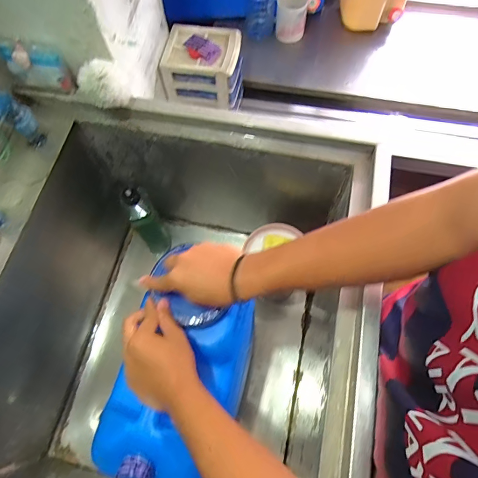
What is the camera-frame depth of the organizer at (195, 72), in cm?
85.8
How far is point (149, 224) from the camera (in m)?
0.832
